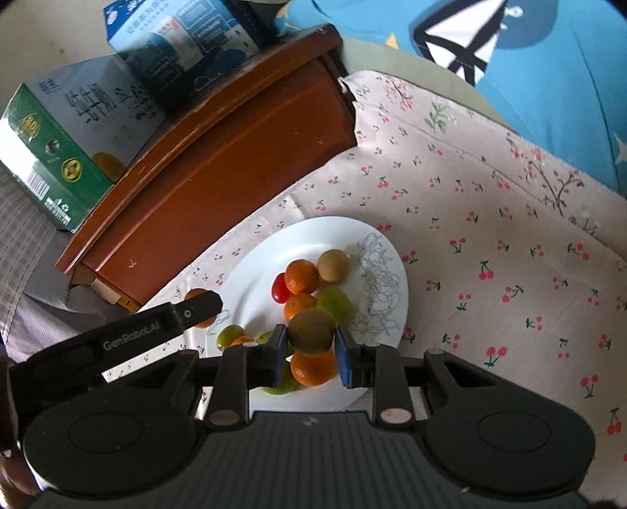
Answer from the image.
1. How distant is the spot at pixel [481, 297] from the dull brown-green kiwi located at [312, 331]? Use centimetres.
13.4
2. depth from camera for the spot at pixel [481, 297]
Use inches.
7.3
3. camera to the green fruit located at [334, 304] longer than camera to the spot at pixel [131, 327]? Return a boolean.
true
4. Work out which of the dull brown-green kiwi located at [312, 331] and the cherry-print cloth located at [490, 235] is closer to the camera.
dull brown-green kiwi
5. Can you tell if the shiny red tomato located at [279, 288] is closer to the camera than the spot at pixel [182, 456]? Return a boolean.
false
